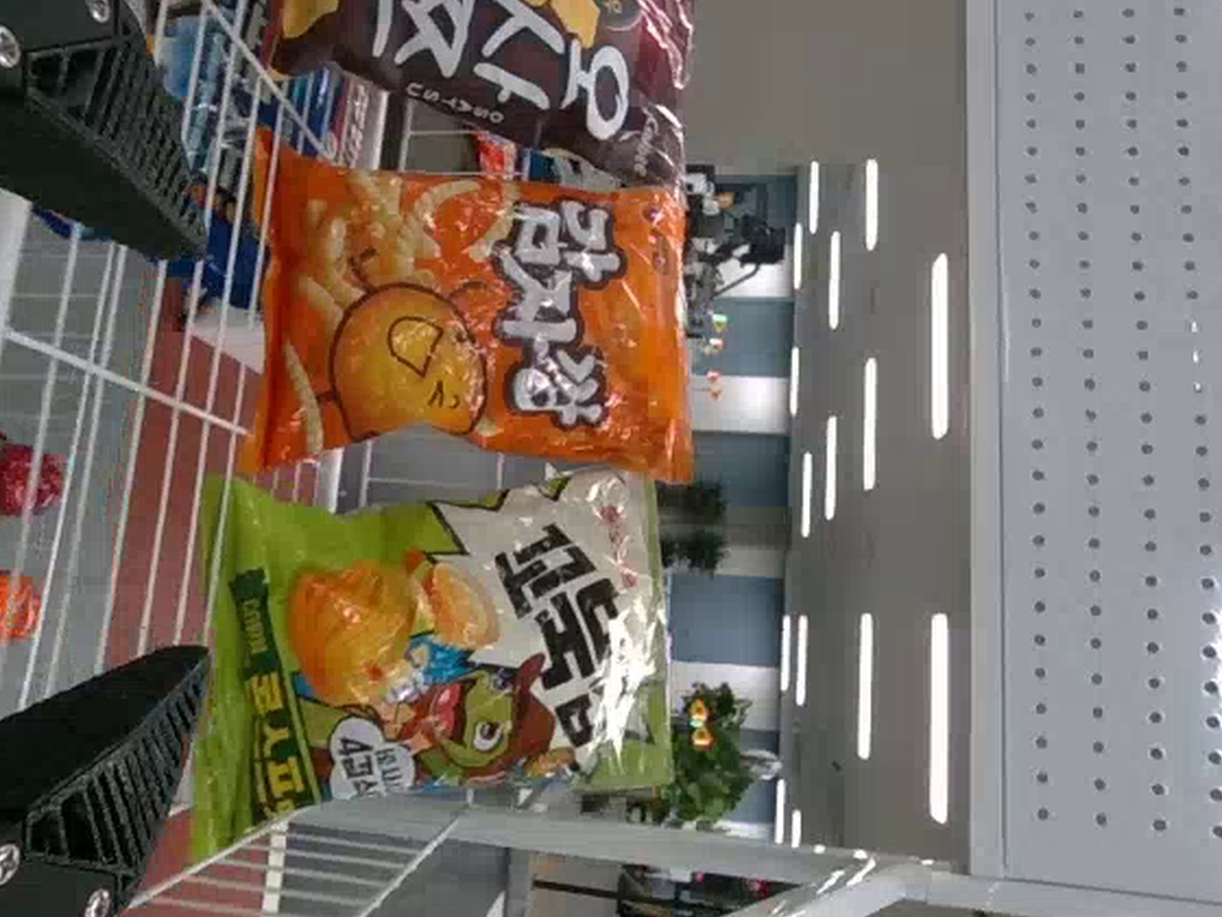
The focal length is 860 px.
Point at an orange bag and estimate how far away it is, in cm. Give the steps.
Location: (498, 313)
Edge pixels: (265, 308), (682, 317)
Size in the image = sqrt((682 - 265)^2 + (317 - 308)^2) = 417 px
Real size ≈ 21.4 cm
Distance = focal length * real size / size in the image = 860 * 21.4 / 417 = 44.1 cm
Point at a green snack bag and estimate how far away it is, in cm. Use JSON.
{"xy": [406, 649], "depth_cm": 37.4}
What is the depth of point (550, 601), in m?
0.41
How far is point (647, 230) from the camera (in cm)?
46.4
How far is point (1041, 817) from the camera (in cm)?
40.0
